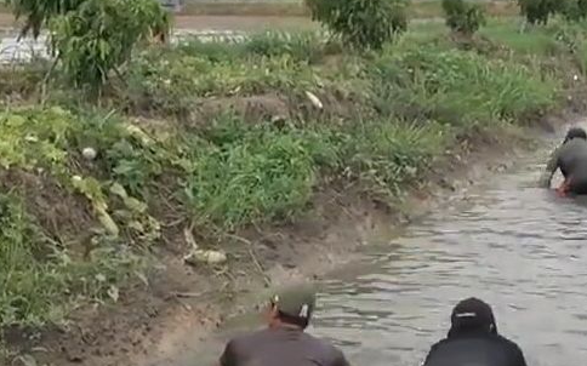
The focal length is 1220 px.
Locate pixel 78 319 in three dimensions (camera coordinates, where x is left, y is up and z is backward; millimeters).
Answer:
(1211, -767, -6786)

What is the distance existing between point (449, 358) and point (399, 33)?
11.8 metres

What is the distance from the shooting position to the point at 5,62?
10.5 metres

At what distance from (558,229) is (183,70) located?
382 cm

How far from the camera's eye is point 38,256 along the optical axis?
23.4 feet

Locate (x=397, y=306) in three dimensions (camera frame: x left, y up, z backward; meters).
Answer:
(-0.72, -0.85, -8.47)

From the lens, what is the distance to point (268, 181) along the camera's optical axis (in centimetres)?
960

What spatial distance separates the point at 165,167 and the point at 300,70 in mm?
4496

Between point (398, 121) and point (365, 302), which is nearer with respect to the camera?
point (365, 302)

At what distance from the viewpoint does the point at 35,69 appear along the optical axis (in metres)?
10.4

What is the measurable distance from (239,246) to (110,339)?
208 cm

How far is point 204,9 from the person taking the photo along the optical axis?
45.7 m

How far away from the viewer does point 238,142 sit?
10160 millimetres

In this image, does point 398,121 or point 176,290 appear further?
point 398,121

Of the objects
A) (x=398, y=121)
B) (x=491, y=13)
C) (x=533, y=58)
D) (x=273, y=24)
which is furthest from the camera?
(x=491, y=13)

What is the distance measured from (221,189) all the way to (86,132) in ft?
3.68

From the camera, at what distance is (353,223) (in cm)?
1033

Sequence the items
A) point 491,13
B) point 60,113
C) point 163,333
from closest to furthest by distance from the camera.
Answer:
point 163,333
point 60,113
point 491,13

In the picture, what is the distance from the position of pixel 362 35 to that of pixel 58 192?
29.6 feet

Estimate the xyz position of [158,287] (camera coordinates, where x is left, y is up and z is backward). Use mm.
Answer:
(859, -666, -7699)

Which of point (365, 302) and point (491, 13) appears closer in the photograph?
point (365, 302)

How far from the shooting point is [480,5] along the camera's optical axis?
24.0m

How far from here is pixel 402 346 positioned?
757 cm
